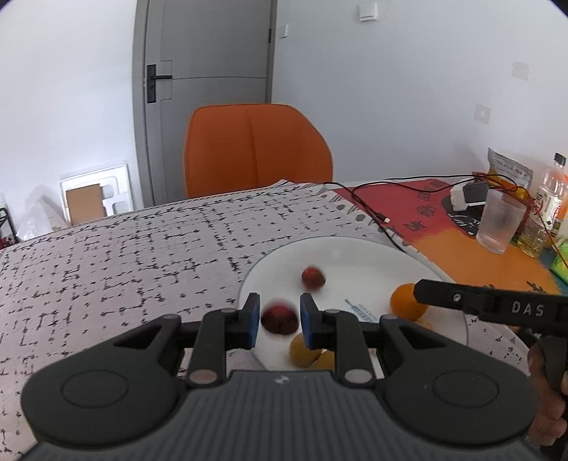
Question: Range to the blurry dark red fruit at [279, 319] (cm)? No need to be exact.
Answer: ~12 centimeters

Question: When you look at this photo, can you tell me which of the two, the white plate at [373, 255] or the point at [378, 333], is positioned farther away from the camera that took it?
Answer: the white plate at [373, 255]

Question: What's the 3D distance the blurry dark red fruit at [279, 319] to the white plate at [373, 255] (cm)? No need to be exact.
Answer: ~19 centimeters

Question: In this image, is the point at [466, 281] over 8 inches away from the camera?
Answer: yes

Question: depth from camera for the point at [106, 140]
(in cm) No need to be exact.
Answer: ~121 centimeters

